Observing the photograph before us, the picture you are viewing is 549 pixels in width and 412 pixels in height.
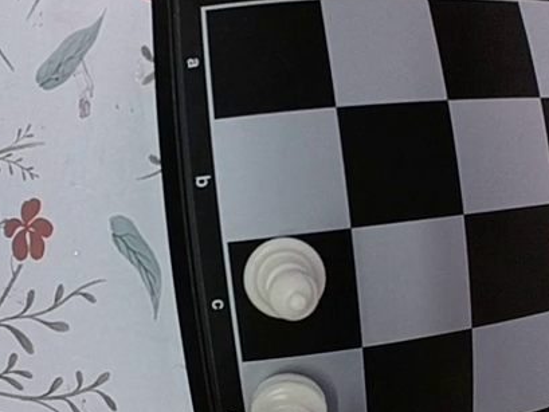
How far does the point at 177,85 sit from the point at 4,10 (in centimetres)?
8.0

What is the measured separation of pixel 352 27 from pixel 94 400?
13.6 centimetres

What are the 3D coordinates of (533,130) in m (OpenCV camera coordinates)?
(0.075, -0.022, 0.117)

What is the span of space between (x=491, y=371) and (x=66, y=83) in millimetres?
155

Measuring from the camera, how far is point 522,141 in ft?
0.38

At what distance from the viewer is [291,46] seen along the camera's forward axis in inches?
4.59

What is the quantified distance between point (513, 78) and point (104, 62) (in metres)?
0.12

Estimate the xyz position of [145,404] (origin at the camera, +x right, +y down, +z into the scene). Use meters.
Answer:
(-0.040, 0.061, 0.129)

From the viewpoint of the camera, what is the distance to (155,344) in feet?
0.43

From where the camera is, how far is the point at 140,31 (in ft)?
0.43

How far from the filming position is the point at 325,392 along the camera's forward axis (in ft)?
0.37

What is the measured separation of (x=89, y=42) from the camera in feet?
0.43

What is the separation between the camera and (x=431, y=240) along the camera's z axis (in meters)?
0.12

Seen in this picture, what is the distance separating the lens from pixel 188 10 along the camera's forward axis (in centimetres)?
11.7

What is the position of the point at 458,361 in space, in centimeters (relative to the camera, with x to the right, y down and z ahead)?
(5.1, 4.3, 11.4)

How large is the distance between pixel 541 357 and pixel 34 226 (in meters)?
0.16

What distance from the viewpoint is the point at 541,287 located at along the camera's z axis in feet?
0.38

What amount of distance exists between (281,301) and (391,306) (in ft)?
0.10
